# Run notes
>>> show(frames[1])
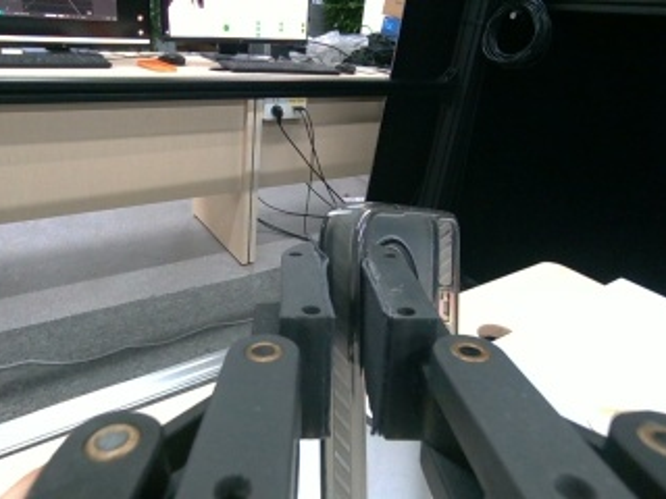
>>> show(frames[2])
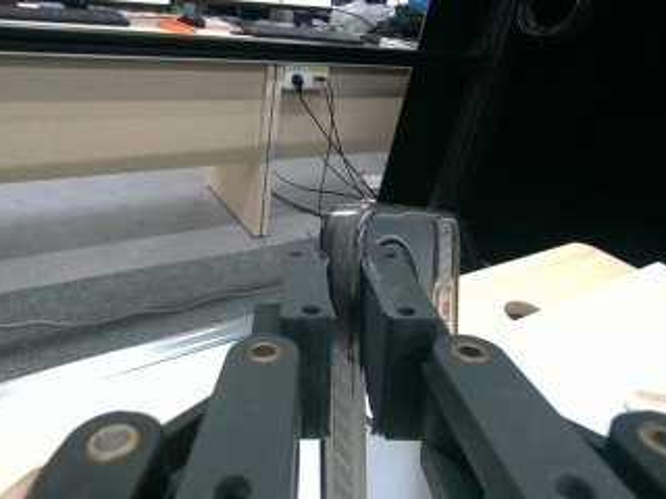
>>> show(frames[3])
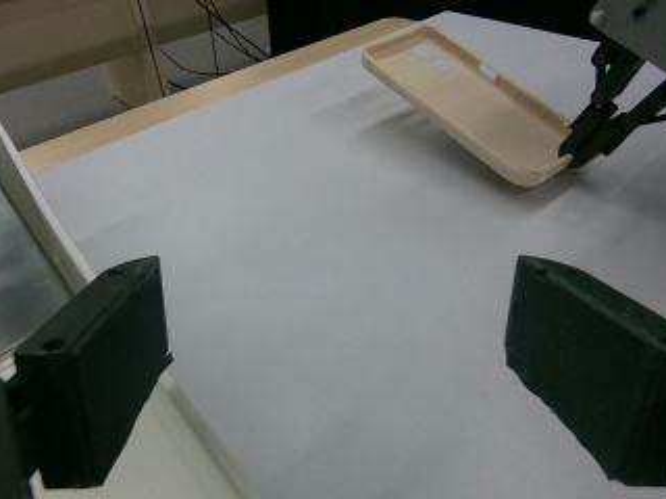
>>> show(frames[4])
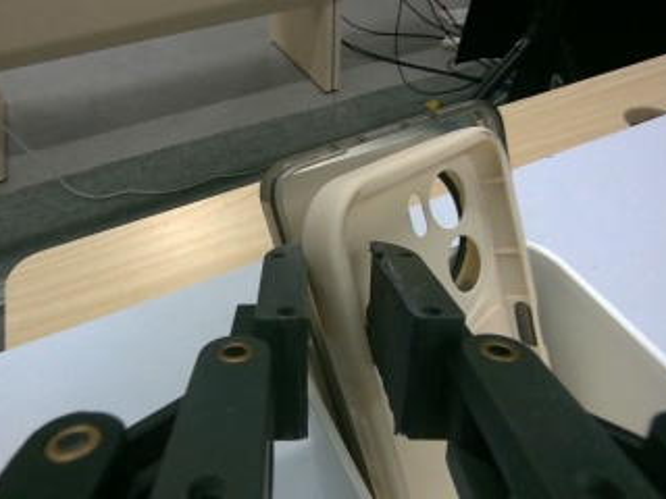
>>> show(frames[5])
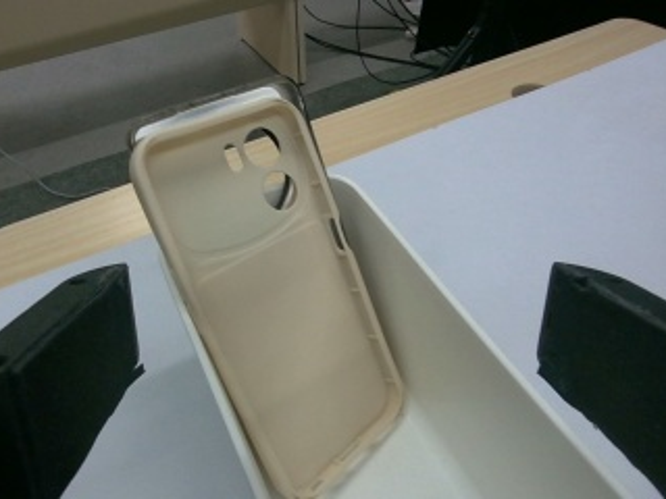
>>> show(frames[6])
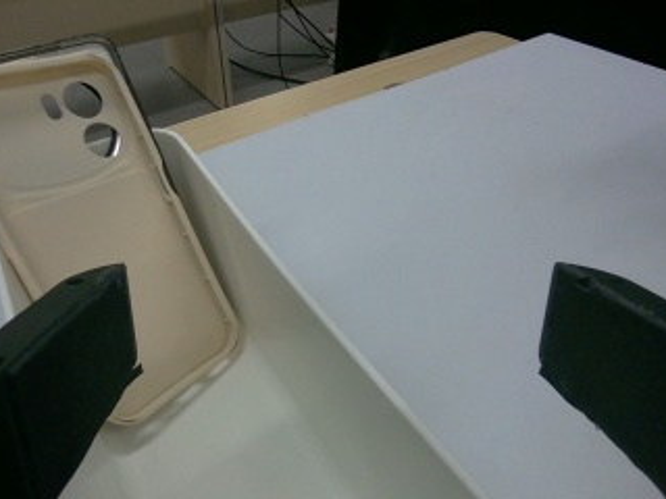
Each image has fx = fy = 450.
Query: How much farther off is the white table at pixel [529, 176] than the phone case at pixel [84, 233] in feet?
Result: About 0.6 feet.
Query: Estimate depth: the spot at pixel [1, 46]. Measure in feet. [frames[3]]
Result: About 4.2 feet.
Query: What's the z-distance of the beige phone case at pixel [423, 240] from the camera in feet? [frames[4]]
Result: About 0.4 feet.
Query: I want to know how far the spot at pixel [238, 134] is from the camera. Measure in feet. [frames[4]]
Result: About 5.2 feet.
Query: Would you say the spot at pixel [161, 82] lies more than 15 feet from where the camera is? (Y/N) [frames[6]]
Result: N.
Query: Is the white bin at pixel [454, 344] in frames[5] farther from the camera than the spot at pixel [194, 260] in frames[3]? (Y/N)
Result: N.
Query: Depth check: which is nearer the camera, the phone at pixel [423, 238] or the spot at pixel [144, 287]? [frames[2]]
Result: The phone at pixel [423, 238].
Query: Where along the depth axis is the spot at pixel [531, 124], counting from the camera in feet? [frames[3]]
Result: About 1.2 feet.
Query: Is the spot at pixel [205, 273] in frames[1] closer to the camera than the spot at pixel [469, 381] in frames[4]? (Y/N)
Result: N.
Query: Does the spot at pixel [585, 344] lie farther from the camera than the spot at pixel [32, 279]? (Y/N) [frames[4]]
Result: N.
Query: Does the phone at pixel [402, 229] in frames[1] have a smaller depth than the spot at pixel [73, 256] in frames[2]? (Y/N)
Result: Y.
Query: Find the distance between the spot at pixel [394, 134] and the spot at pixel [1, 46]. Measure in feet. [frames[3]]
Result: About 4.8 feet.
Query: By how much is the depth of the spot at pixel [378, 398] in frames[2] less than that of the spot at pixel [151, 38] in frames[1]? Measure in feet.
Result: 4.9 feet.
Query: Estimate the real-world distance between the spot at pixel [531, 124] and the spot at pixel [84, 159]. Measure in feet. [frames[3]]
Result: About 1.2 feet.
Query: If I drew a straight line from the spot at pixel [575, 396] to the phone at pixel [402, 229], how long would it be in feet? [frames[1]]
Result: About 1.3 feet.
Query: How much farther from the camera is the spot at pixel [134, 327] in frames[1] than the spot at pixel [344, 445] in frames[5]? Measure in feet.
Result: 4.0 feet.
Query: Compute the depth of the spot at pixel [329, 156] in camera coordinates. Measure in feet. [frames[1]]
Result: About 6.0 feet.
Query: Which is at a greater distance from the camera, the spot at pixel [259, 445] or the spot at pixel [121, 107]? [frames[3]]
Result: The spot at pixel [121, 107].
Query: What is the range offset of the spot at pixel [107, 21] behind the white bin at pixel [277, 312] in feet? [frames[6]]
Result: About 3.9 feet.
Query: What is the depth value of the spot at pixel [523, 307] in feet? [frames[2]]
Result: About 1.7 feet.
